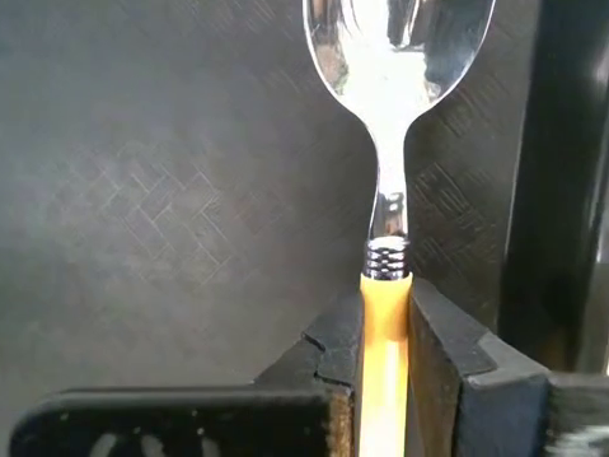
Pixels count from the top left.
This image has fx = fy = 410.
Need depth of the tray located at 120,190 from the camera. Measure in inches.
5.5
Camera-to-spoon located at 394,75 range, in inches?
3.6
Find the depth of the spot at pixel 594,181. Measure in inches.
3.6
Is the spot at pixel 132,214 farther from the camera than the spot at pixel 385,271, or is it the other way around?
spot at pixel 132,214
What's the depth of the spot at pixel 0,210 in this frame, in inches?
6.2
